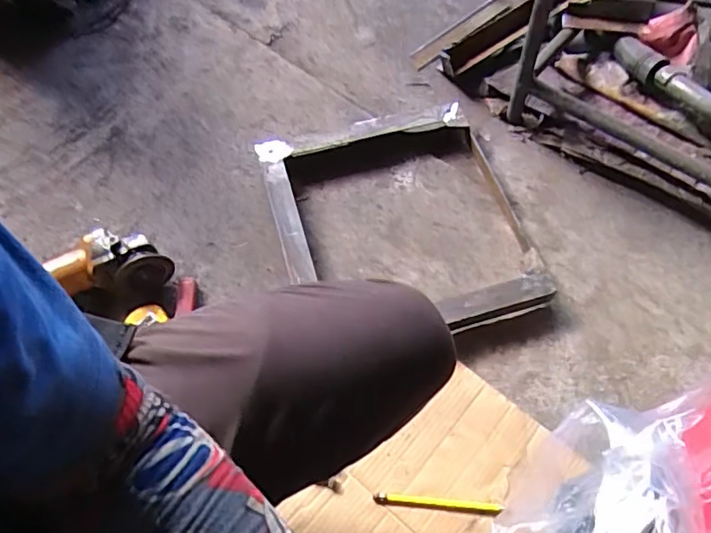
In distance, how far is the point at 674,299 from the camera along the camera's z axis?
2.615ft

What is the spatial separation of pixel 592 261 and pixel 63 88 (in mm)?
1040

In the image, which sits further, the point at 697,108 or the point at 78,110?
the point at 78,110

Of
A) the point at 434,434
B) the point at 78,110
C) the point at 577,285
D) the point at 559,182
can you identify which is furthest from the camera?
the point at 78,110

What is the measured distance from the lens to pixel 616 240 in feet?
2.801

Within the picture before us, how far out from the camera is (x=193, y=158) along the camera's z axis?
99.4cm

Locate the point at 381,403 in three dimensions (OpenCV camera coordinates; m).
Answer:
(0.021, 0.108, 0.424)

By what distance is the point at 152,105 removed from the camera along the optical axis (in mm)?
1074

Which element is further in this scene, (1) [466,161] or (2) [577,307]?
(1) [466,161]

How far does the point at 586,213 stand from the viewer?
879mm

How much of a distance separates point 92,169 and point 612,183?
2.998 feet

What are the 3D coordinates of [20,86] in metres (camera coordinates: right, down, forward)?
(-0.666, -0.359, 1.111)

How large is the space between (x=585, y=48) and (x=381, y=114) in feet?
1.306

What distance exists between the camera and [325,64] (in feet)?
3.764

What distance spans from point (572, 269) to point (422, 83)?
0.475 meters

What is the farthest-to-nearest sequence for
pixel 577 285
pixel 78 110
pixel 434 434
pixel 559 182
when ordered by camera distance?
pixel 78 110 > pixel 559 182 > pixel 577 285 > pixel 434 434

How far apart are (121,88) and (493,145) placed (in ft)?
2.417

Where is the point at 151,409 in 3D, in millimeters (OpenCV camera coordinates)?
(-108, 76, 292)

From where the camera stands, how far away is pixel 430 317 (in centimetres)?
45.5

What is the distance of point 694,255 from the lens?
0.830 m

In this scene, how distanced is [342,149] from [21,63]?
0.727m

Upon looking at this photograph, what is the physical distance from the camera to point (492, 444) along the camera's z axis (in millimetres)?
704

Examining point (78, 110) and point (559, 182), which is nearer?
point (559, 182)
